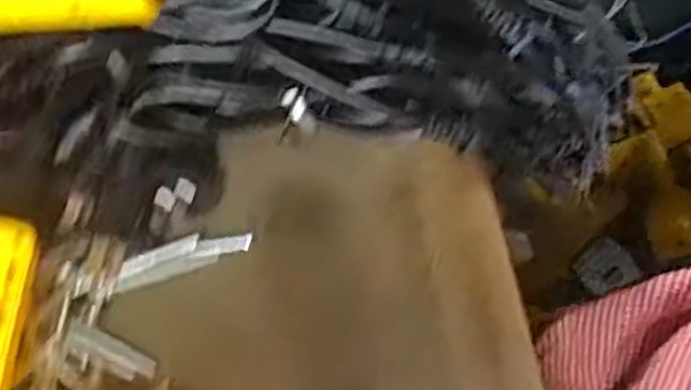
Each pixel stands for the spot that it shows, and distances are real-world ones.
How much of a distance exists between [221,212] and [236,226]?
0.01 meters

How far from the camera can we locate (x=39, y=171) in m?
0.37

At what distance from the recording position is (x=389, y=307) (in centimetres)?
35.7

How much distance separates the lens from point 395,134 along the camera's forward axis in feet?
1.29

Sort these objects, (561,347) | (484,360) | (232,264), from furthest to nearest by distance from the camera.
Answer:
(561,347)
(232,264)
(484,360)

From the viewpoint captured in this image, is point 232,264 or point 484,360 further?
point 232,264

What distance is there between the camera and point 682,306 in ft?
1.51

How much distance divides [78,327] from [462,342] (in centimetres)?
16.3

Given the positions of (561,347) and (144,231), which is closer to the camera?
(144,231)

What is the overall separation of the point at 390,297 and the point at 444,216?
4.5cm

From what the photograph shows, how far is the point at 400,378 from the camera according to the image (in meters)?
0.34

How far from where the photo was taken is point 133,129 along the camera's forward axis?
1.173 ft

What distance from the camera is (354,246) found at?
371mm

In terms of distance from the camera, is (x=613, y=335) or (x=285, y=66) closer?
(x=285, y=66)

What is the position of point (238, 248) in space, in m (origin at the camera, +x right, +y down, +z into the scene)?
(-0.048, 0.024, 0.376)

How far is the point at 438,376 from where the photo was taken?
0.34 meters

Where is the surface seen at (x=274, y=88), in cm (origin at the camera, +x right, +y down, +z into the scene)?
(-3.2, -4.8, 37.8)

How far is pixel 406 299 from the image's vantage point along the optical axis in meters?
0.36

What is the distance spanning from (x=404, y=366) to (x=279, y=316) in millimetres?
61

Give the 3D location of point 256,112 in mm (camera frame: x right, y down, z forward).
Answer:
(-40, -38, 383)

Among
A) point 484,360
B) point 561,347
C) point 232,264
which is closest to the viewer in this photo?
point 484,360

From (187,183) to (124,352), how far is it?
77 mm
